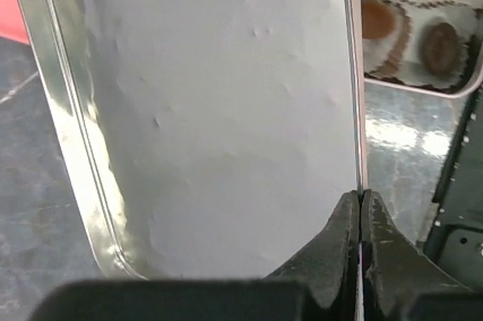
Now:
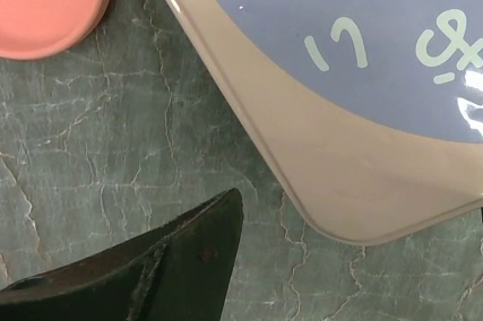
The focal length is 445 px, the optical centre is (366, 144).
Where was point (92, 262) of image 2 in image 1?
on the gripper
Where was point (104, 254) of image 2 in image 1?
on the gripper
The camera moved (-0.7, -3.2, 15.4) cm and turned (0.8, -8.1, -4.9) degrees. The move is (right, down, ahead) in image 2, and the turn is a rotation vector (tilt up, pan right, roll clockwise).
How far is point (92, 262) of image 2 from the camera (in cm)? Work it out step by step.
Same point in image 1: it moves with the camera, so can't triangulate
Depth by eye ≈ 8.6 cm
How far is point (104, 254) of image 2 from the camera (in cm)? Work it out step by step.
Same point in image 1: it moves with the camera, so can't triangulate
Depth by eye ≈ 9.1 cm
